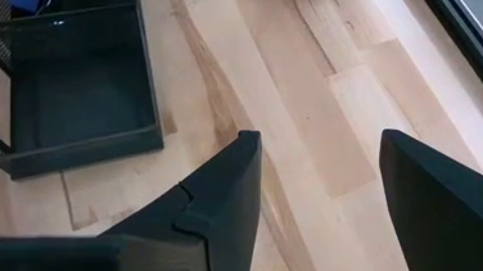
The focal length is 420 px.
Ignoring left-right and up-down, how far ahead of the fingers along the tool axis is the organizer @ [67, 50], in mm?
Around 226 mm to go.
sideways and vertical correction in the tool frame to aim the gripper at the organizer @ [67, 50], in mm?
Aligning the claw with the organizer @ [67, 50] in the gripper frame takes 189 mm left and 37 mm down.
